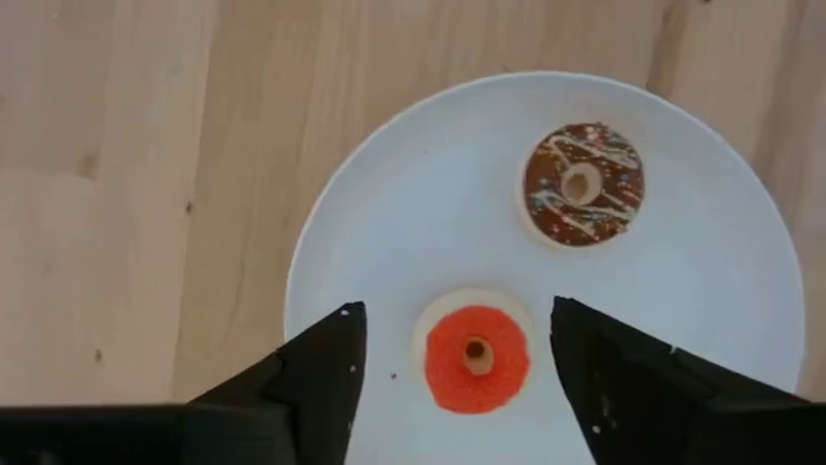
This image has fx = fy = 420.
The distance between the lens and the small brown donut at (x=582, y=184) is 16cm.
In the wrist camera view, aligning the jaws with the small brown donut at (x=582, y=184) takes a move of 5cm to the right and 2cm up.
With respect to the fingers, the white plate at (x=311, y=244) is located on the left.
The along-axis distance from the fingertips to the white plate at (x=311, y=244) works out to 6cm.
